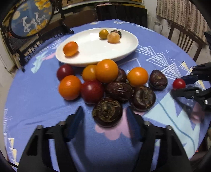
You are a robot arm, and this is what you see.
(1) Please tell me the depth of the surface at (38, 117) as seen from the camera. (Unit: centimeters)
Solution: approx. 12.2 cm
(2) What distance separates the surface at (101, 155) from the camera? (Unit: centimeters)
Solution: approx. 8.4 cm
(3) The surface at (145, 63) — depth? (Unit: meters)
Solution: approx. 0.178 m
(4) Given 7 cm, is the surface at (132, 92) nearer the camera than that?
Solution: nope
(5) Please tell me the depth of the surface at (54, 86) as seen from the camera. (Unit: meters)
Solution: approx. 0.165 m
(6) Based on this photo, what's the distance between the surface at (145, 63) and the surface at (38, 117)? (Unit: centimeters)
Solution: approx. 28.0 cm
